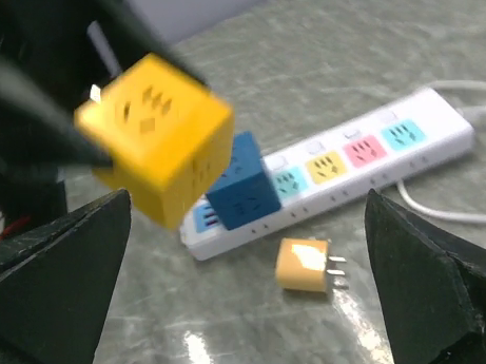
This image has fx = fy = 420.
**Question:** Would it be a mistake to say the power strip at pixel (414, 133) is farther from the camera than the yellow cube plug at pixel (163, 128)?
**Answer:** No.

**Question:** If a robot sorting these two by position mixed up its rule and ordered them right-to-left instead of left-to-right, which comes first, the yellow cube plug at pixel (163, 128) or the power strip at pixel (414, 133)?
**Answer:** The power strip.

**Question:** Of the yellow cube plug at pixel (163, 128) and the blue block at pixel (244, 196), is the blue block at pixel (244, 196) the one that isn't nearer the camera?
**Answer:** Yes.

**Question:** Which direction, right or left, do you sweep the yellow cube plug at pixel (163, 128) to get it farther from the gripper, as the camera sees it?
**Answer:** Left.

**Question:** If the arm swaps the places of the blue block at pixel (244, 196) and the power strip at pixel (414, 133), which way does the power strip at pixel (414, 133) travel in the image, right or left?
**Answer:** Left.

